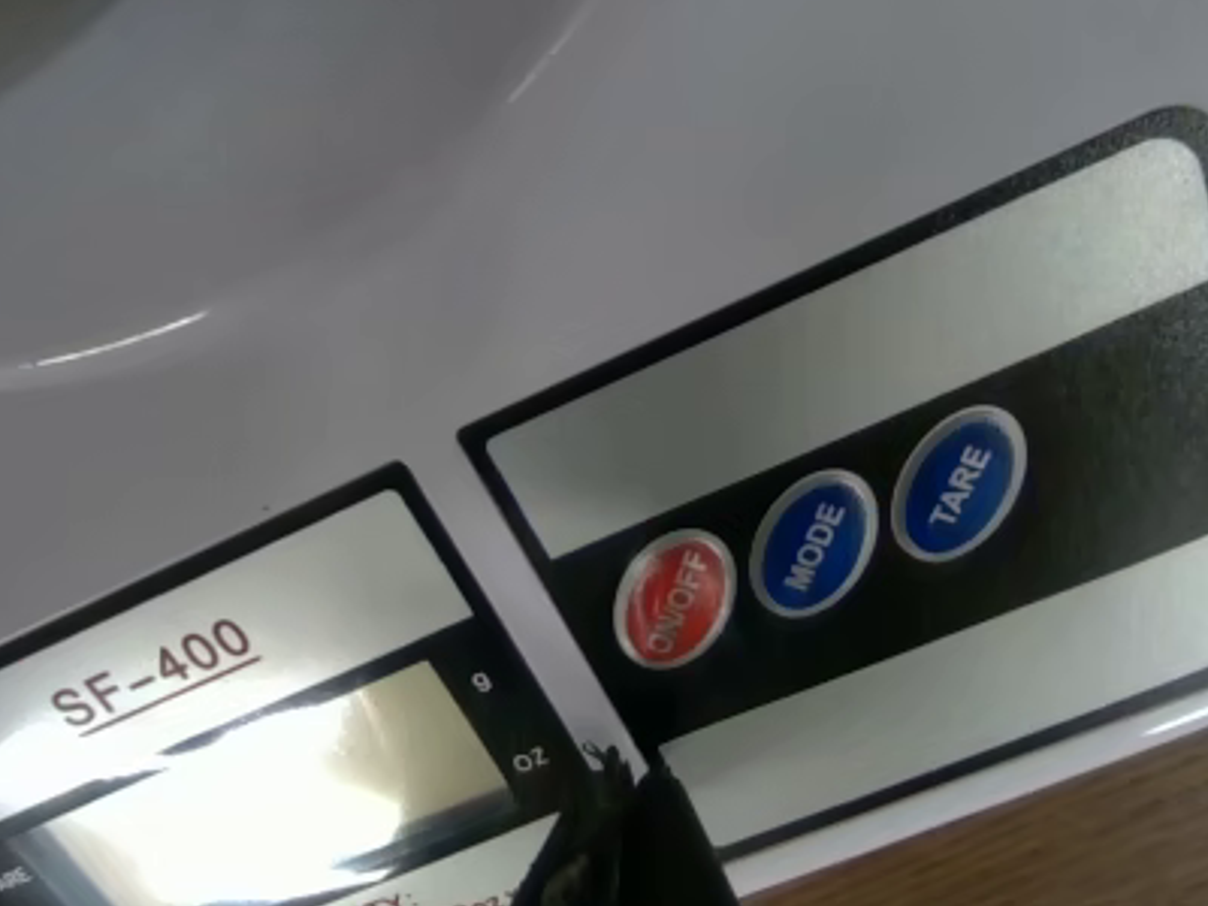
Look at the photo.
I'm about to grab the red button @ (677, 584). How wide is it? Roughly is fine. Spell it out.
=> one centimetre
How far back from the lens is the scale? Roughly is fine. Spell it out.
=> nine centimetres
